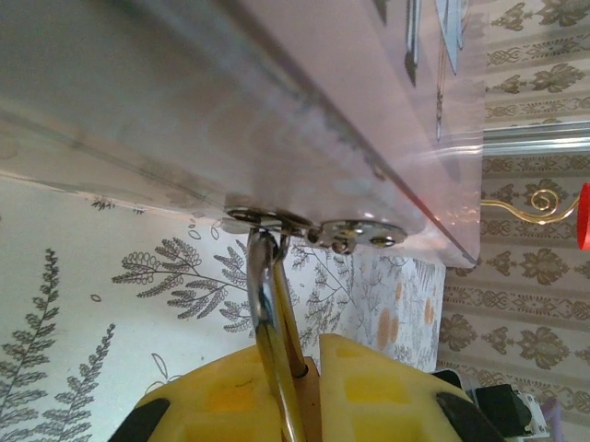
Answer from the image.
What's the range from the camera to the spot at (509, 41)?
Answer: 0.540 m
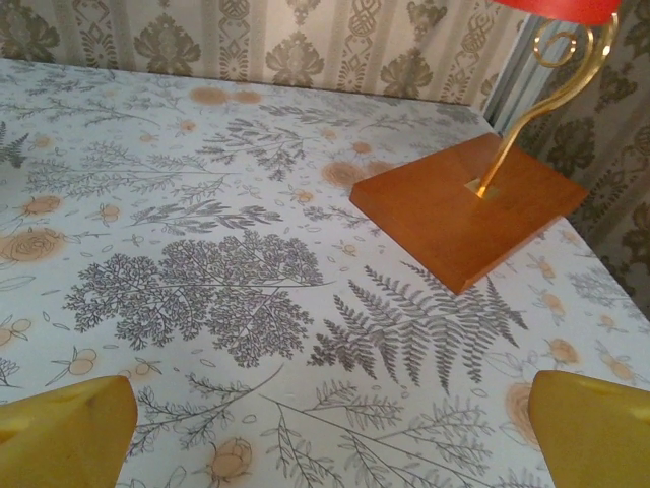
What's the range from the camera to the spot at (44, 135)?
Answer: 0.329 m
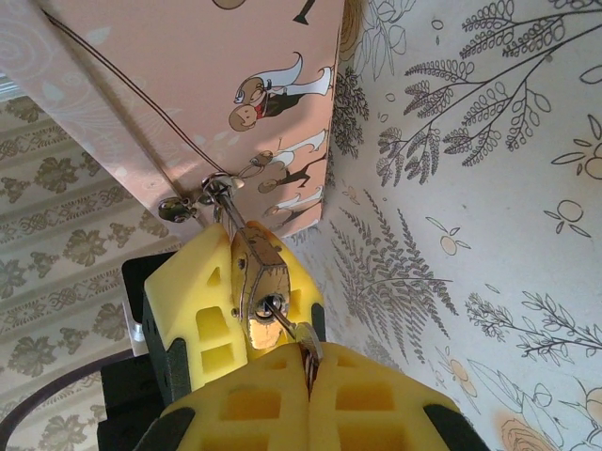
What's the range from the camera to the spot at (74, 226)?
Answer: 0.648 m
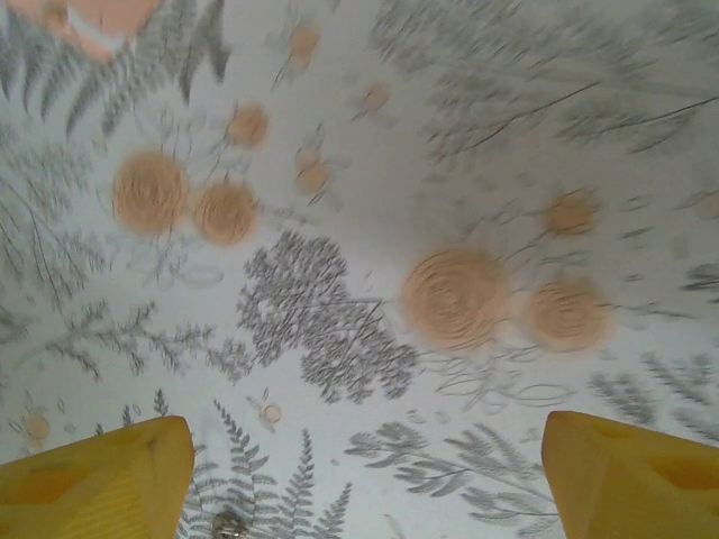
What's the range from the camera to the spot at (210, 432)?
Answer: 0.195 m
